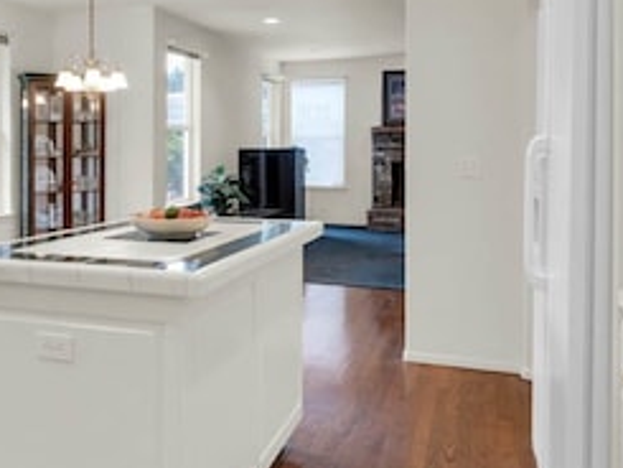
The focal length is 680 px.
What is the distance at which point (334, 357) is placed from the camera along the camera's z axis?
4.20m

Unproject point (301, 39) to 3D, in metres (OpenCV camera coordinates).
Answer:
(-0.15, -2.48, 8.29)

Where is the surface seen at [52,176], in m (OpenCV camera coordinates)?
(-2.40, -0.54, 6.00)

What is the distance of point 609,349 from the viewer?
71.6 inches

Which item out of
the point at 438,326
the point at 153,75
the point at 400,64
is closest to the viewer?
the point at 438,326

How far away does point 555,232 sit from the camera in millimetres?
1990

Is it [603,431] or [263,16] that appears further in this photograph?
[263,16]

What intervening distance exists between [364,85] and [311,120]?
3.20 ft

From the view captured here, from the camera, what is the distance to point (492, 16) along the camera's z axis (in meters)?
3.69

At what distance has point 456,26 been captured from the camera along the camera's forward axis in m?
3.75

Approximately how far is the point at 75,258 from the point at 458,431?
6.47 ft

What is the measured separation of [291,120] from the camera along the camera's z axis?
1020cm

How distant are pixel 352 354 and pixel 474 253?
0.95 metres

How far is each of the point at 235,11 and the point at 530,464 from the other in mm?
5100

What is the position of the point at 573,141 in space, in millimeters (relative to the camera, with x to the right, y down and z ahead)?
(626, -242, 1731)

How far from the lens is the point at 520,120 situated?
371cm

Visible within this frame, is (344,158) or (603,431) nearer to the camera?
(603,431)

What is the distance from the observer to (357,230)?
9844 mm

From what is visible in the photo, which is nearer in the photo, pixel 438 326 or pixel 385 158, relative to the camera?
pixel 438 326

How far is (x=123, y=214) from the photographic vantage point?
21.7 ft

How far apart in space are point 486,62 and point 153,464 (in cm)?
278

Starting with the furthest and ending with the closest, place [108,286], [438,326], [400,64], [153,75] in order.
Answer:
[400,64] > [153,75] > [438,326] > [108,286]

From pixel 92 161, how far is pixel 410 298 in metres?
3.61
